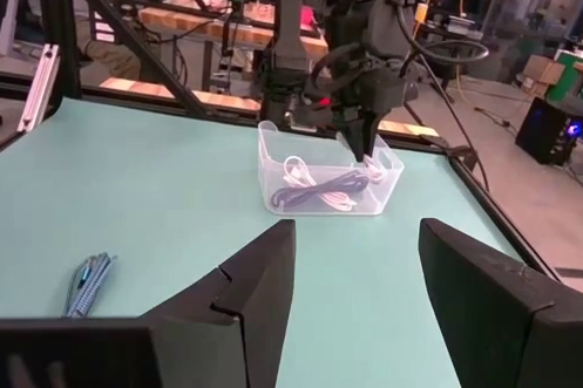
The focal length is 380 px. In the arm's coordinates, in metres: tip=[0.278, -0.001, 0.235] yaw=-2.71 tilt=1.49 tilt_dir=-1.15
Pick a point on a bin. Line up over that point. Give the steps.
Bin: at (327, 183)
Spot straight below the gripper: below the picture
Error right in the picture ≈ 0.017 m
Error up in the picture ≈ 0.361 m
Picture right, in the arm's axes = (cos(yaw), sin(yaw)) = (cos(-2.71), sin(-2.71)) = (-0.908, -0.418)
Picture up, in the arm's axes = (-sin(yaw), cos(yaw)) = (0.418, -0.908)
Move = error right · picture right + error up · picture up = 0.017 · (-0.908, -0.418) + 0.361 · (0.418, -0.908) = (0.135, -0.335) m
New position = tip + move = (0.278, -0.001) + (0.135, -0.335) = (0.413, -0.336) m
Distance to move = √(0.135² + (-0.335)²) = 0.361 m
Lined up already (within 0.02 m)? 0.361 ≥ 0.02, so no
